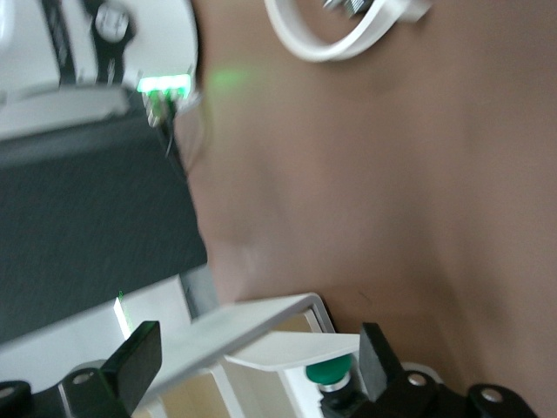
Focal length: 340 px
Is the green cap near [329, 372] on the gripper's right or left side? right
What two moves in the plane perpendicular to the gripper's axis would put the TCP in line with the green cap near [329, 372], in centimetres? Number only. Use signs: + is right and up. [4.8, -7.2]
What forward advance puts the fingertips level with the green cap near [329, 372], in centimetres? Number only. 9.4
